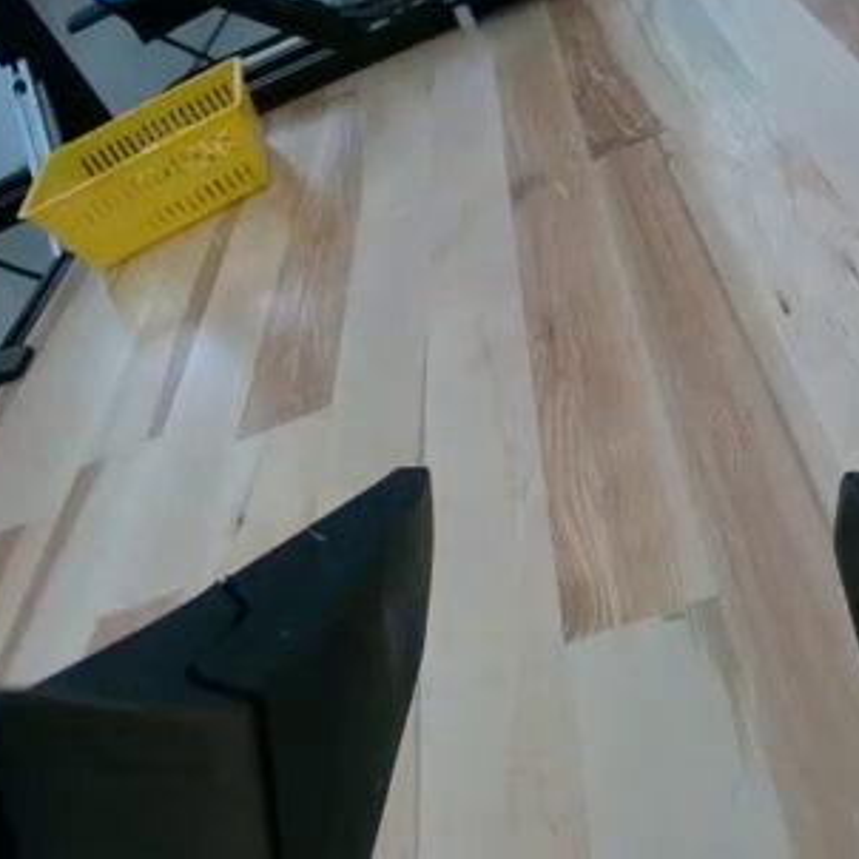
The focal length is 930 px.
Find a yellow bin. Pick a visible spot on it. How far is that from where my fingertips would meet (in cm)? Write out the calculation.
Where the fingertips would meet: at (639, 505), depth ≈ 10.9 cm
Yellow bin: at (155, 172), depth ≈ 56.9 cm
Forward = object depth - fingertip depth = 56.9 - 10.9 = 46.0 cm
Right of the fingertips ≈ -25.5 cm
Down from the fingertips ≈ -12.8 cm
Total distance = √(forward² + right² + down²) = √(46.0² + (-25.5)² + (-12.8)²) = 54.1 cm
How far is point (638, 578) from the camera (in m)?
0.257
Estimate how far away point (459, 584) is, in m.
0.281
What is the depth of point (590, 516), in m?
0.282
